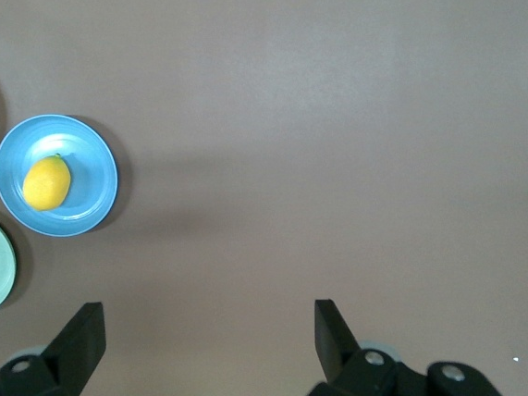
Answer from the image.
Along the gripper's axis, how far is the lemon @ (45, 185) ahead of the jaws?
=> Counting only the direction the gripper points, the lemon @ (45, 185) is ahead of the jaw tips by 36.2 centimetres.
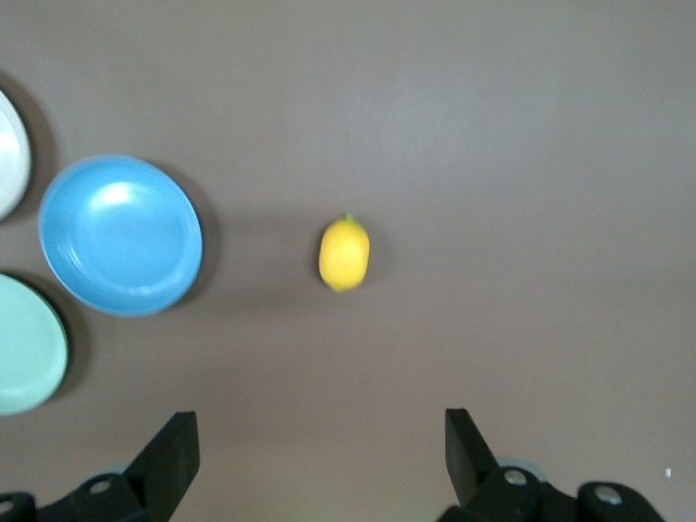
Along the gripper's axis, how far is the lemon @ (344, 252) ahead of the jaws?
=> Counting only the direction the gripper points, the lemon @ (344, 252) is ahead of the jaw tips by 33.3 centimetres.
